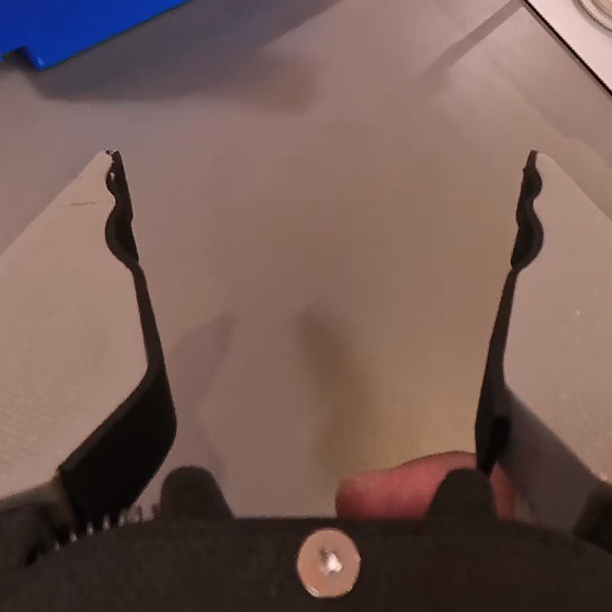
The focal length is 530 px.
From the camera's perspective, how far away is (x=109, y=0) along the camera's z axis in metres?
0.261

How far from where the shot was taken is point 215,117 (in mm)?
294

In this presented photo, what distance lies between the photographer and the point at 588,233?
97 mm

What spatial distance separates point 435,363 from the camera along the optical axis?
27.7 centimetres

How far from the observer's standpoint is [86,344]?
8.0 centimetres

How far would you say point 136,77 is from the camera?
29.2 cm

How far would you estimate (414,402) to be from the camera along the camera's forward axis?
0.269 meters
